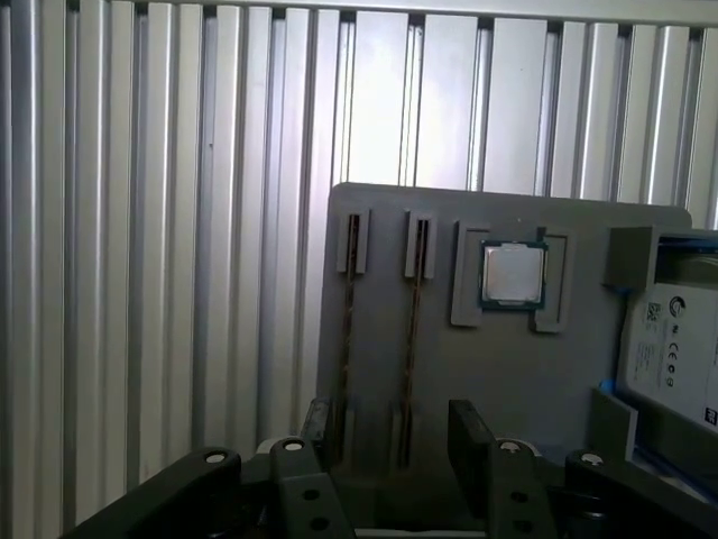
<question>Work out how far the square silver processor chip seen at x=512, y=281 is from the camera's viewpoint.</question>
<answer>23.9 cm</answer>
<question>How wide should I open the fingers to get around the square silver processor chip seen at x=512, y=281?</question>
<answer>3.3 cm</answer>
